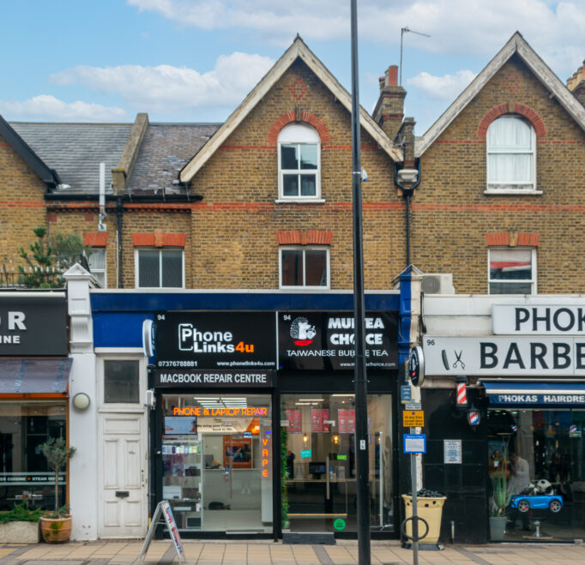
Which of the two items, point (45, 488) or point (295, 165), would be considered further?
point (295, 165)

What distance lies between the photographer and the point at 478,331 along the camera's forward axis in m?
15.6

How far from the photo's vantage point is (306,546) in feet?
49.3

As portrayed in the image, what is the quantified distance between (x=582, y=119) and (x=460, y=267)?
15.0 ft

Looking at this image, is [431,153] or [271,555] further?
[431,153]

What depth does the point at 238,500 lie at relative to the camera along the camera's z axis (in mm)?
15522

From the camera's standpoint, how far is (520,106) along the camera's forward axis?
18.5 metres

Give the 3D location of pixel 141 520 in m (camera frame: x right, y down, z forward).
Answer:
(-3.00, 4.72, 15.33)

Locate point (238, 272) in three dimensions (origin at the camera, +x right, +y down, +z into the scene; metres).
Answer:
(-1.27, -0.24, 18.02)

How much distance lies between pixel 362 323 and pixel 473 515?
5.24 m

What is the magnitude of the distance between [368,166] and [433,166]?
1541 mm

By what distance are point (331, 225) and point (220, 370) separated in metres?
4.77

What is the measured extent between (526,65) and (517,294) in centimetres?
584

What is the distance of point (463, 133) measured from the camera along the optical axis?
18.4 meters

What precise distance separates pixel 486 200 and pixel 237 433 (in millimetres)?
8028

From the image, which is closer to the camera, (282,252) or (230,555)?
(230,555)

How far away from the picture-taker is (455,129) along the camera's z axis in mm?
18406

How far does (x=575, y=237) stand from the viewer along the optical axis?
1829 centimetres

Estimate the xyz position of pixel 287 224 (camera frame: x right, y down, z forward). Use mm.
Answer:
(-111, -1369, 18188)

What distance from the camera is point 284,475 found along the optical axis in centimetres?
1547

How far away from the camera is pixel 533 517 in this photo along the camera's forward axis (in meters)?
15.7
